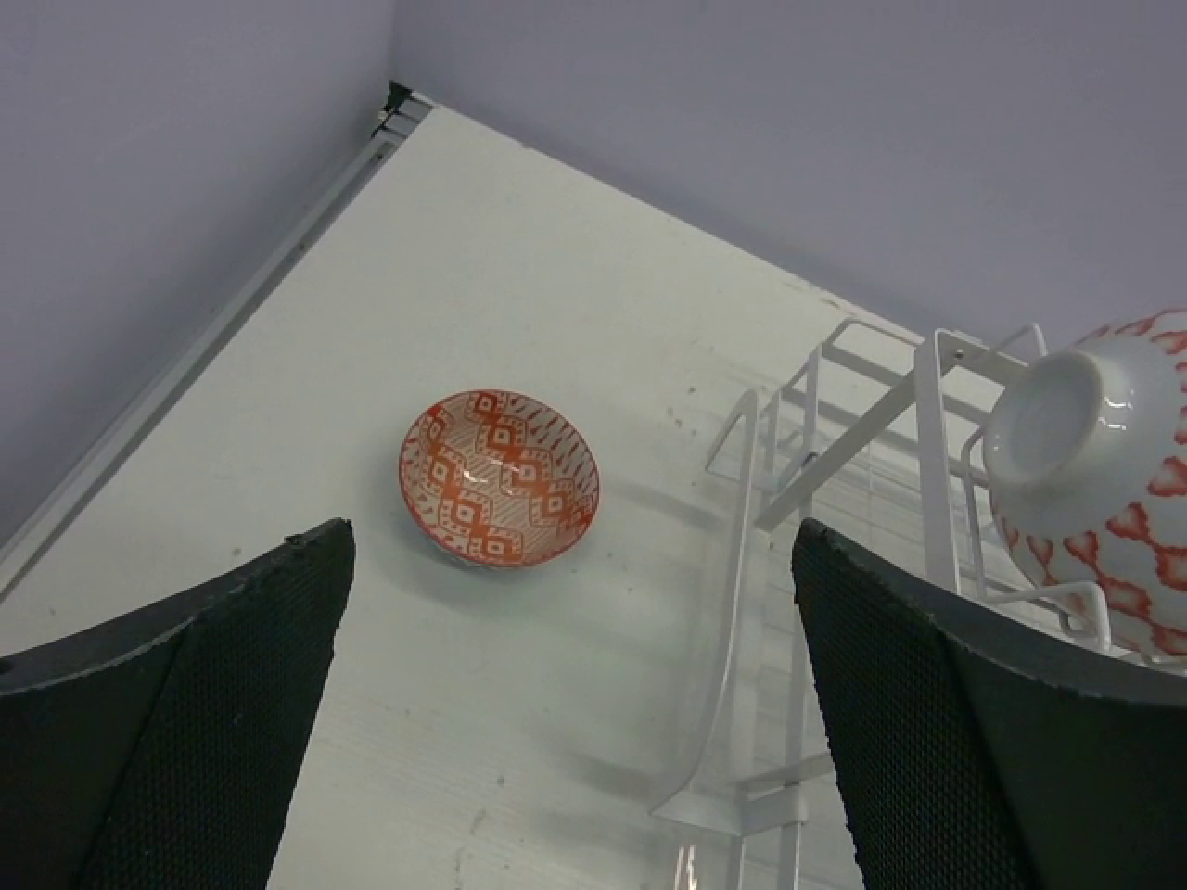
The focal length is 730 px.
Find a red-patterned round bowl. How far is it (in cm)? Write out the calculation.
Pixel: (496, 471)
Opposite edges: (399, 478), (598, 478)
Size in the image = 598 - 399 = 199 px
True size ~ 11.6 cm
Distance from the camera = focal length * true size / size in the image = 730 * 11.6 / 199 = 42.6 cm
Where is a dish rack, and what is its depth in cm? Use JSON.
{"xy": [883, 477], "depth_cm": 59.4}
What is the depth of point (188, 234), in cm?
46.8
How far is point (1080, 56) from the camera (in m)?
0.53
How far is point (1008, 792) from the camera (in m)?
0.07
